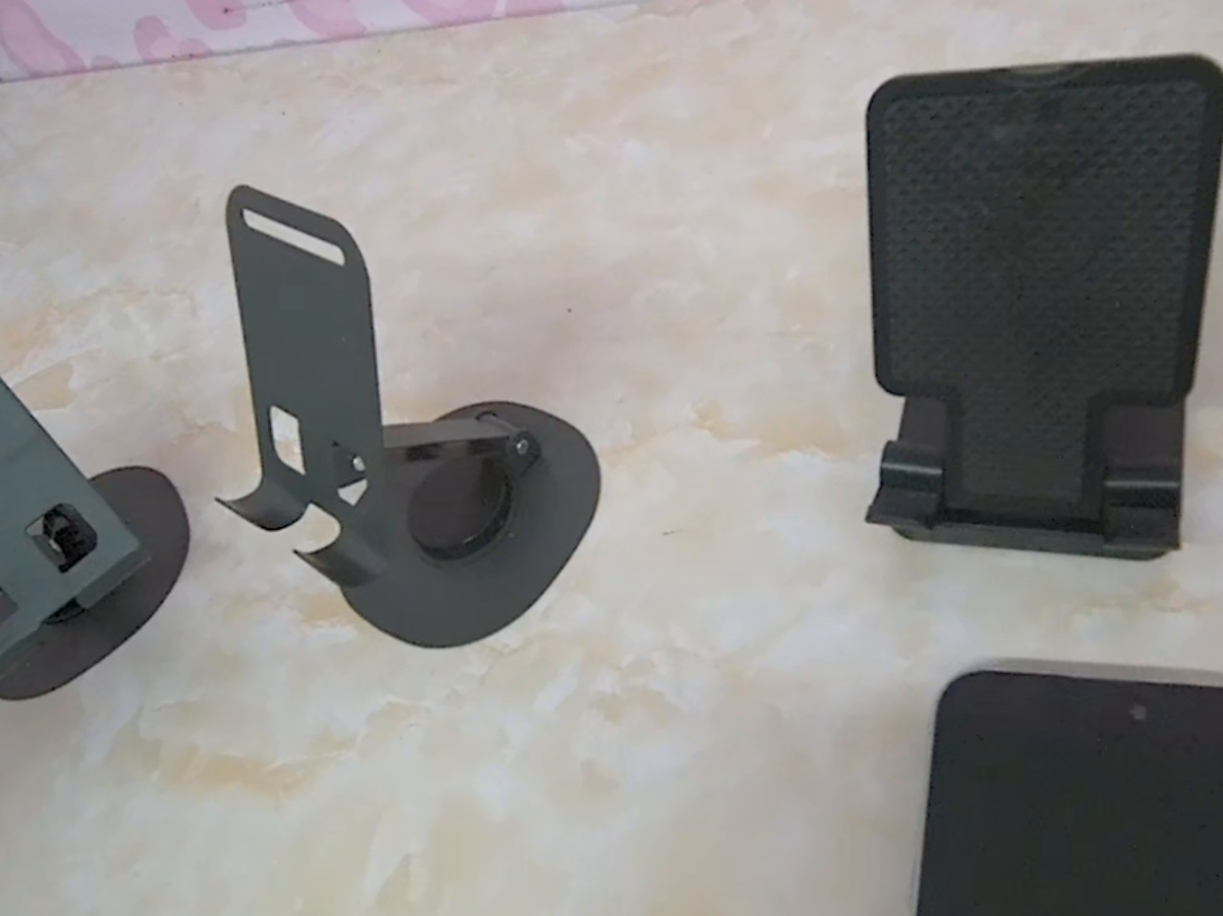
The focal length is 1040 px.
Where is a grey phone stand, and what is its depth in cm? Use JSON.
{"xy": [464, 498], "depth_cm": 31.6}
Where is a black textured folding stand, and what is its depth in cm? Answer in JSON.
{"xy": [1042, 175], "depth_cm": 21.0}
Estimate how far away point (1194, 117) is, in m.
0.20
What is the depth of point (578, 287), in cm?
36.7
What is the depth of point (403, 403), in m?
0.36
